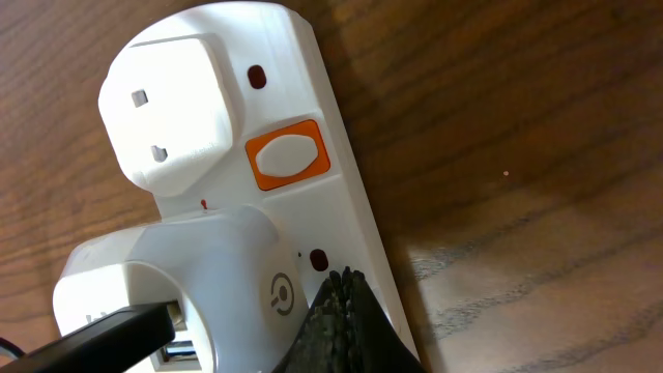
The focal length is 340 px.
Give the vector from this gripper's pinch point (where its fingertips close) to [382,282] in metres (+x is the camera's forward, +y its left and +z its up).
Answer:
(0.009, -0.017, 0.005)

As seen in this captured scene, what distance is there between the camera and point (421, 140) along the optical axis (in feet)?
0.35

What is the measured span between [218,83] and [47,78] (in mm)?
128

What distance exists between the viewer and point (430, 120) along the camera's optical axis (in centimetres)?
10.3

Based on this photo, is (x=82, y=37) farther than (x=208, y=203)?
Yes

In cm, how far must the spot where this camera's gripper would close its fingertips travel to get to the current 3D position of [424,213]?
4.3

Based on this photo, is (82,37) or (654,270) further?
(82,37)

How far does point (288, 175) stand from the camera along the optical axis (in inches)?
3.80

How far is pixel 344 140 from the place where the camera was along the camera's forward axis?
0.11 m

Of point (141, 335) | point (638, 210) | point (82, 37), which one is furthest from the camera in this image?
point (82, 37)

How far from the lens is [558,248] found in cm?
9.8

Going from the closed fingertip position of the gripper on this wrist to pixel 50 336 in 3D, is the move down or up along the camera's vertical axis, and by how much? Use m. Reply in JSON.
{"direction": "down", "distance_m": 0.057}

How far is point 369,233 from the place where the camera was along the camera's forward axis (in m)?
0.10

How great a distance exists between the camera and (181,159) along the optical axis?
10.2cm

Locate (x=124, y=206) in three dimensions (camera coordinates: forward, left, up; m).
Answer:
(0.158, 0.096, -0.010)

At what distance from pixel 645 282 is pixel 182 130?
0.452 ft

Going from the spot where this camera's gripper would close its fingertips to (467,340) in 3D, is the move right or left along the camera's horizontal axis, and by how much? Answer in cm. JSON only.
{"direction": "right", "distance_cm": 4.7}

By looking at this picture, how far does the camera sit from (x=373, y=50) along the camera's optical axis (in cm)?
10.5

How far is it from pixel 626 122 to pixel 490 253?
5.0 cm

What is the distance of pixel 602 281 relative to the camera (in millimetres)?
95

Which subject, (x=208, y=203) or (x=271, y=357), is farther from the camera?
(x=208, y=203)

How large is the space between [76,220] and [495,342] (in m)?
0.20

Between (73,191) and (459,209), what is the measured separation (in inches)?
7.17

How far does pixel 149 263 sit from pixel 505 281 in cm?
10.0

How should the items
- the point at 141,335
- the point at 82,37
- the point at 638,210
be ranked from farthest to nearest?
the point at 82,37
the point at 638,210
the point at 141,335

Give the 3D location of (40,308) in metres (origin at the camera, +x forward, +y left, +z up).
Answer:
(0.199, 0.172, -0.074)

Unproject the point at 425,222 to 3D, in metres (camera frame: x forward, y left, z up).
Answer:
(0.110, -0.032, -0.012)
